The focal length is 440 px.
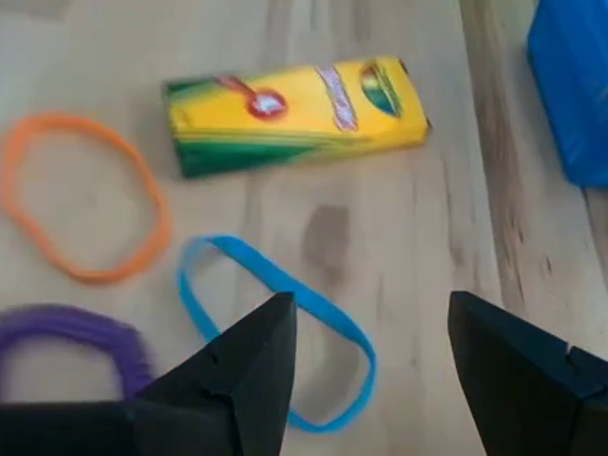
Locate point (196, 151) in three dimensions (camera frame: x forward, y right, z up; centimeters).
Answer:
(15.8, -3.7, 2.7)

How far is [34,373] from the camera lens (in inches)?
5.08

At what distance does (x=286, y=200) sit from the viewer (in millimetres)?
164

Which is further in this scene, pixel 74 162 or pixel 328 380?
pixel 74 162

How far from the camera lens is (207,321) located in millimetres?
139

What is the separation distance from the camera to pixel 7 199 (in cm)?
15.4

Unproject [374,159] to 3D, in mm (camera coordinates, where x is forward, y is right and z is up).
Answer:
(176, 29, 27)

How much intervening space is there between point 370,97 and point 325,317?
8.9 centimetres

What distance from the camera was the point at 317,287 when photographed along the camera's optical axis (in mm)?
150

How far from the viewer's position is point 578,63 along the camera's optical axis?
166mm

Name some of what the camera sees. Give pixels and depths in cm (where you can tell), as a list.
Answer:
- blue band [320,306]
- yellow packet [297,112]: 16.7 cm

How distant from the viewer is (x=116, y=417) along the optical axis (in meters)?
0.035

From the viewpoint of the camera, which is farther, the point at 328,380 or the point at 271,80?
the point at 271,80

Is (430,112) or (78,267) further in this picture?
(430,112)

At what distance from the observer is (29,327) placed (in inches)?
5.16

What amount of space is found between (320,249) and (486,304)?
73 mm

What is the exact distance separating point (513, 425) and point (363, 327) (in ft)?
0.243

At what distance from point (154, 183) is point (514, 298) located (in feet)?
0.448
